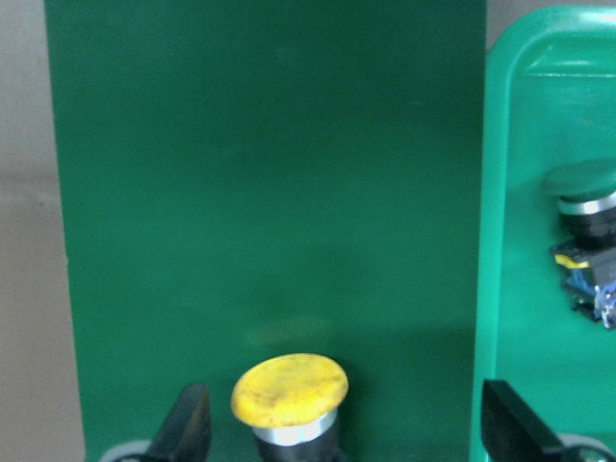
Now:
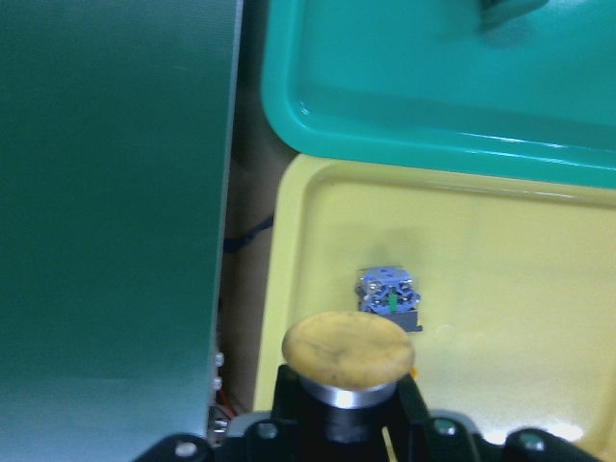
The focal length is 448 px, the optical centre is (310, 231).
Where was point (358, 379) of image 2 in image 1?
moved
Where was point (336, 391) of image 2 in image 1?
moved
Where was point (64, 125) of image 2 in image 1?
out of view
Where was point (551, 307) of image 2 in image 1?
out of view
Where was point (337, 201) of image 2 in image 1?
out of view
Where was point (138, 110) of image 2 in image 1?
out of view
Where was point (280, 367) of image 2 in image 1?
on the gripper
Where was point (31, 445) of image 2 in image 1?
out of view
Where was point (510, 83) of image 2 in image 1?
out of view
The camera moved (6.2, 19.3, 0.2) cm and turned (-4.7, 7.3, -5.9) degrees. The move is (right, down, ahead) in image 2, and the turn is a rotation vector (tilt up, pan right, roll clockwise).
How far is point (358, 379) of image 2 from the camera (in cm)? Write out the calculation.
In image 1: it moved, so can't triangulate
Estimated depth ~ 12.7 cm
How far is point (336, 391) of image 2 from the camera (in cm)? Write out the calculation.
In image 1: it moved, so can't triangulate
Estimated depth ~ 12.6 cm
